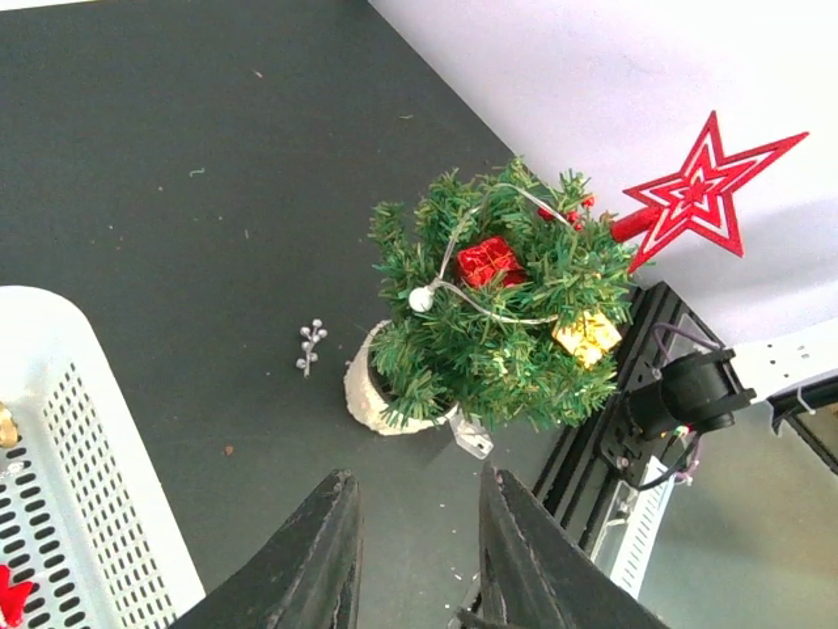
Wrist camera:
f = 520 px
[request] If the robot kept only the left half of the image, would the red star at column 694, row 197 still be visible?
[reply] no
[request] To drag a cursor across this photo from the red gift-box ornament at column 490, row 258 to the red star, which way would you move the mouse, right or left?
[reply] right
